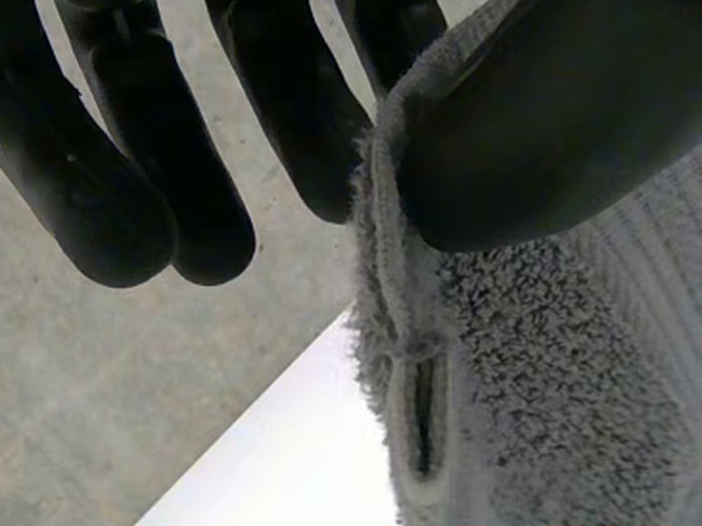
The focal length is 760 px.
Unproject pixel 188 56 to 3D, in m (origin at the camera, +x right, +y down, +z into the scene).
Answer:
(-0.142, -0.180, 0.661)

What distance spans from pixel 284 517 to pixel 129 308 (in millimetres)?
260

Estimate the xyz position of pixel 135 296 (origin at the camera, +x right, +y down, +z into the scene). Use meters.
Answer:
(-0.192, 0.030, 0.665)

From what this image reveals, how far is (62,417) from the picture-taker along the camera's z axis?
65.4 centimetres

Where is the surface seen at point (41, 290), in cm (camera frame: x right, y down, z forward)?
(-26.6, 2.4, 63.9)

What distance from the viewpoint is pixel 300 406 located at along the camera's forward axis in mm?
621

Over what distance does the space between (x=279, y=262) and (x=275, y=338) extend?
0.073 m

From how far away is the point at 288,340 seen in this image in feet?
2.337

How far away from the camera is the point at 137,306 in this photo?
2.187 ft

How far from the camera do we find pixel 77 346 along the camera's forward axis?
65.3cm

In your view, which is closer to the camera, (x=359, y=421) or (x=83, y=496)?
(x=359, y=421)

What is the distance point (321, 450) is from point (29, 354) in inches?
11.13

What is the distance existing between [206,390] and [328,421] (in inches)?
6.87

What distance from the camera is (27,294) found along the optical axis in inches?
25.04

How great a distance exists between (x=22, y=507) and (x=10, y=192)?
0.277 metres

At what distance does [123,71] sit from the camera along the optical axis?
5.53 inches

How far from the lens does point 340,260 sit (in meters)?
0.723

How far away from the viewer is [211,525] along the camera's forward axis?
567 millimetres

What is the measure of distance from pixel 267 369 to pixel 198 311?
8.6cm
